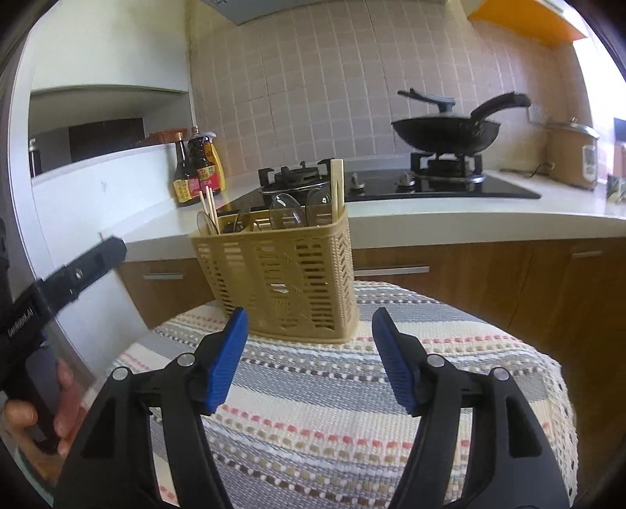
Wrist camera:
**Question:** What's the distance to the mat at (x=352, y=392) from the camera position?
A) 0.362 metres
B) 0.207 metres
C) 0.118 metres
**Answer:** B

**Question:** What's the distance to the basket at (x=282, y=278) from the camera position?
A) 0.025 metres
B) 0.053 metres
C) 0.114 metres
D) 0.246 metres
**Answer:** D

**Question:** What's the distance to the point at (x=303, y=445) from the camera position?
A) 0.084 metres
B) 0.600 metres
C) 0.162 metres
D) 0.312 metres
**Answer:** C

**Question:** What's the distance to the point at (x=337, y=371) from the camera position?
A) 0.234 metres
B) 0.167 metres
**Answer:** A

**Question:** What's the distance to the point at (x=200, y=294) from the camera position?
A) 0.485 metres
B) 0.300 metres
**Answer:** A

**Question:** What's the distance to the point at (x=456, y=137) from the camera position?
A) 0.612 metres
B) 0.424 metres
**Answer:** B

